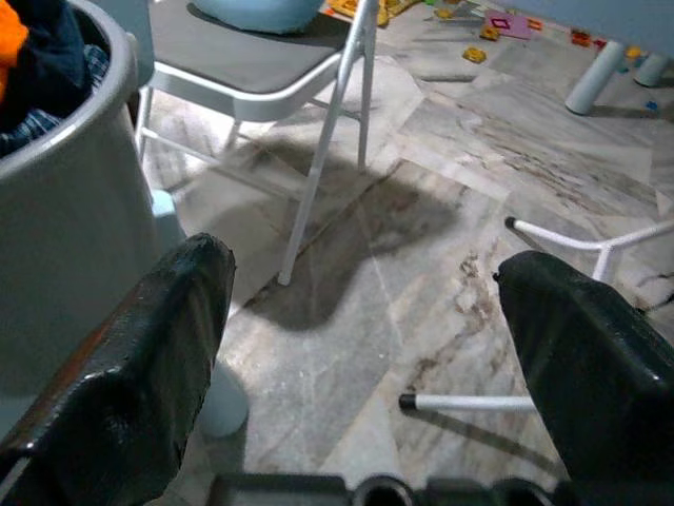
Operator: Estimate the distance between the camera and pixel (258, 353).
Robot: Pixel (258, 353) has a depth from the camera of 826 mm.
Operator: Looking at this photo, what's the depth of pixel (305, 468)?
Robot: The camera is separated from pixel (305, 468) by 711 mm.
Operator: Pixel (620, 191): more than 580 mm from the lens or not?
Robot: yes
Operator: how far between pixel (258, 353) and pixel (262, 180)
Robot: Taking depth into account, pixel (258, 353) and pixel (262, 180) are 464 mm apart.
Operator: Estimate the distance that separates pixel (305, 468) and pixel (620, 191).
Robot: The real-world distance between pixel (305, 468) and pixel (620, 191) is approximately 1110 mm.
Operator: distance from pixel (600, 381) to pixel (285, 343)?
Robot: The distance from pixel (600, 381) to pixel (285, 343) is 805 mm.
Operator: How far away does pixel (600, 381) sit from the point where this was shot?
Robot: Looking through the camera, pixel (600, 381) is about 68 mm away.
Operator: I'd like to know how much farther pixel (262, 180) is than pixel (285, 343) from where the camera is.
Robot: With pixel (285, 343) set to zero depth, pixel (262, 180) sits at 253 mm.
